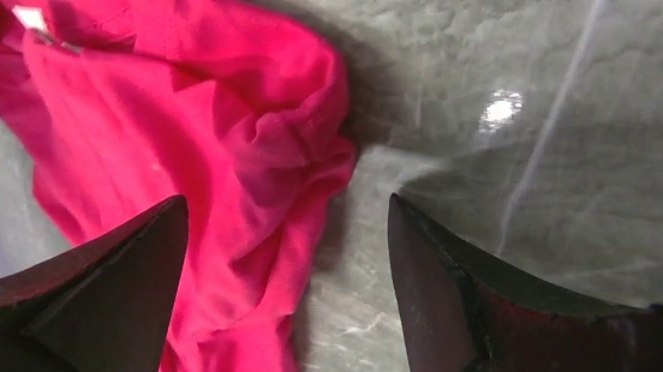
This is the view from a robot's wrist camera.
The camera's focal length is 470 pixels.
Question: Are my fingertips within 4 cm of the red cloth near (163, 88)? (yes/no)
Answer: No

